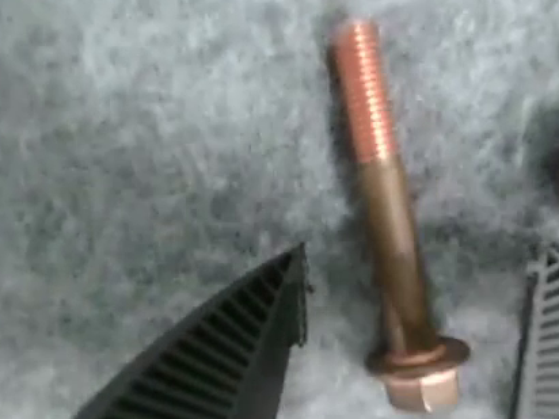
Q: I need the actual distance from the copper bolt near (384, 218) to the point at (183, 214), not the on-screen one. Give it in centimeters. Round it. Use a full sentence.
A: The copper bolt near (384, 218) and the point at (183, 214) are 4 cm apart.
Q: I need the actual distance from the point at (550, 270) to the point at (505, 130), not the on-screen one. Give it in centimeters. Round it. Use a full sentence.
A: The point at (550, 270) and the point at (505, 130) are 3 cm apart.
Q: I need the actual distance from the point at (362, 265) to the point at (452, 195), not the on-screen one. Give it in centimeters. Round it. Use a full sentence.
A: The point at (362, 265) and the point at (452, 195) are 2 cm apart.
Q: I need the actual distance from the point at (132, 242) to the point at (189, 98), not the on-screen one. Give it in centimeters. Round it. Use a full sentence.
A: The point at (132, 242) and the point at (189, 98) are 3 cm apart.
